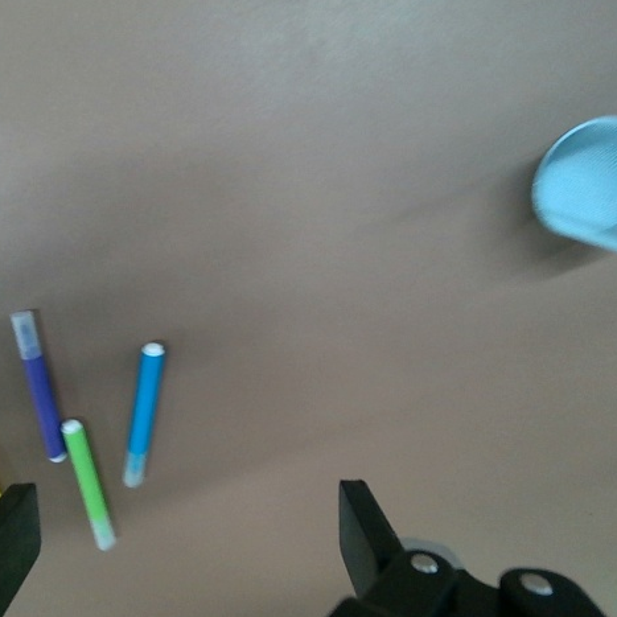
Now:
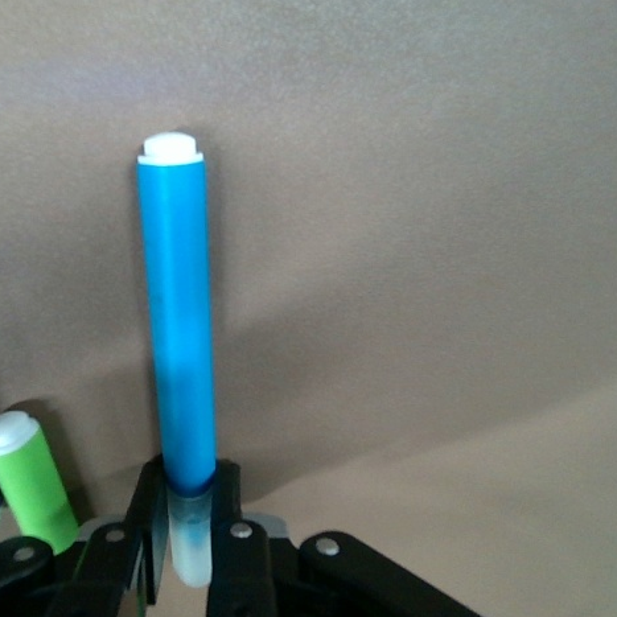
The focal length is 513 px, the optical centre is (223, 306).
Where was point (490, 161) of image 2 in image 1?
[235, 349]
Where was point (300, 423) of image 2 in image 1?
[174, 431]
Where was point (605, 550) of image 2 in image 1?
[309, 495]
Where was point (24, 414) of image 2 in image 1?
[76, 420]
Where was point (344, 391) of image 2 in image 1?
[190, 421]
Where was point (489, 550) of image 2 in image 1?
[257, 490]
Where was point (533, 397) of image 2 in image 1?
[264, 429]
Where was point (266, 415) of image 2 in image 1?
[161, 427]
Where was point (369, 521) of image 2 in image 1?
[204, 472]
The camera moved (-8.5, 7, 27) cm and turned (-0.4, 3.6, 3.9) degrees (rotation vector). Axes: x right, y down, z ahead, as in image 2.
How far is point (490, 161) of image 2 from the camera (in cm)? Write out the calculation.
Same point in image 1: (235, 349)
Lens distortion: small
Corrected for the turn = (235, 349) rotated by (0.4, -3.6, -3.9) degrees = (206, 346)
Shift in x = 206 - 490 = -284 px
Pixels from centre = 206 - 223 = -17 px
Depth = (focal length * move right - pixels from centre * move ahead) / shift = (513 * (-8.5) - (-17) * 27) / (-284) = (-4360.5 - (-459)) / (-284) = -3901.5 / (-284) = 13.7 cm
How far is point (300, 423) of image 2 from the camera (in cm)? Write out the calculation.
Same point in image 1: (174, 431)
Lens distortion: small
Corrected for the turn = (174, 431) rotated by (0.4, -3.6, -3.9) degrees = (150, 432)
Shift in x = 150 - 300 = -150 px
Pixels from centre = 150 - 223 = -73 px
Depth = (focal length * move right - pixels from centre * move ahead) / shift = (513 * (-8.5) - (-73) * 27) / (-150) = (-4360.5 - (-1971)) / (-150) = -2389.5 / (-150) = 15.9 cm
